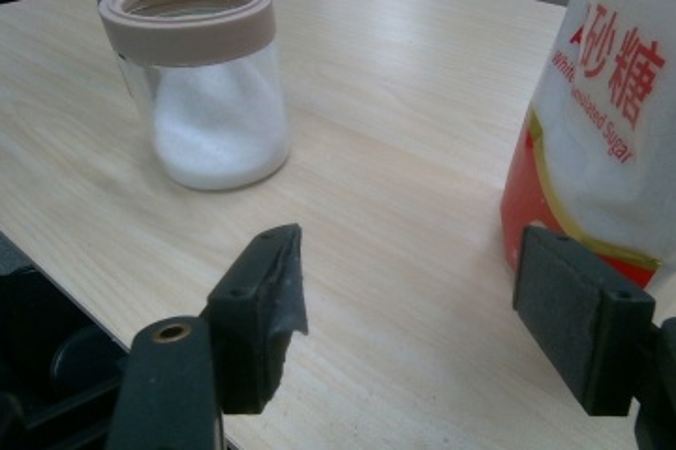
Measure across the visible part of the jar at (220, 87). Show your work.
True size ≈ 7.4 cm
Edge pixels: (133, 98), (278, 80)
Size in pixels = √((278 - 133)² + (98 - 80)²) = 146 px
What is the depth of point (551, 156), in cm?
15.3
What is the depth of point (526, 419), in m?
0.150
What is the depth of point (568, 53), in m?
0.155
